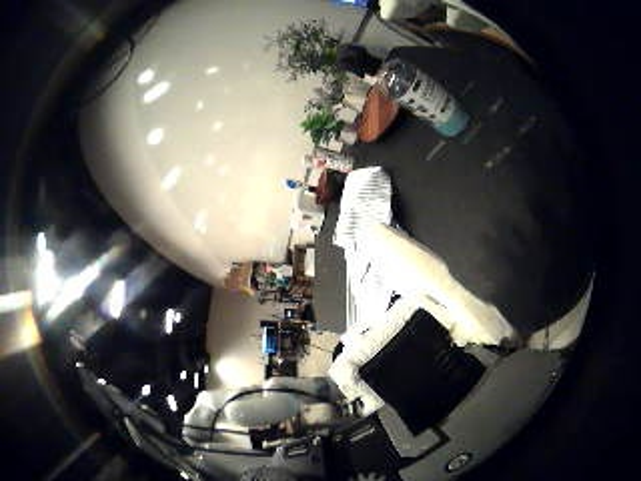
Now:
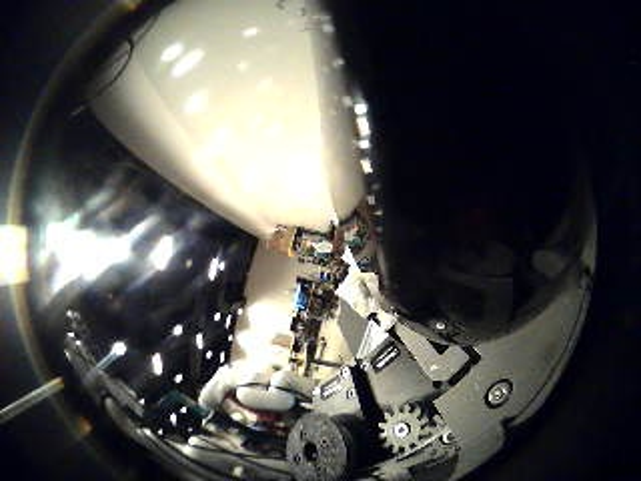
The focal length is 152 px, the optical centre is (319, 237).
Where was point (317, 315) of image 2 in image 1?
[291, 355]
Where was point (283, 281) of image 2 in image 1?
[244, 329]
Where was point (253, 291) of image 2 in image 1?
[214, 345]
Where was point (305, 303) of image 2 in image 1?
[275, 346]
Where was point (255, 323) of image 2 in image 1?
[226, 379]
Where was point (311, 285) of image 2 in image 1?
[277, 326]
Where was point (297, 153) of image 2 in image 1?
[252, 178]
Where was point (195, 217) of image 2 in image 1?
[145, 262]
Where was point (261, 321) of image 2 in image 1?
[230, 377]
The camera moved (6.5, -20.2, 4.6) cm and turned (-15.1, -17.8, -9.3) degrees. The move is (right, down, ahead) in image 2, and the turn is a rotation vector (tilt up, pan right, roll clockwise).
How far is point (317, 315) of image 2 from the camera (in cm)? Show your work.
In image 1: (291, 355)
Lens distortion: too large to triangulate
Depth ≈ 472.6 cm
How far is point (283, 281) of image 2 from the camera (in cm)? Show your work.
In image 1: (244, 329)
Lens distortion: too large to triangulate
Depth ≈ 563.5 cm
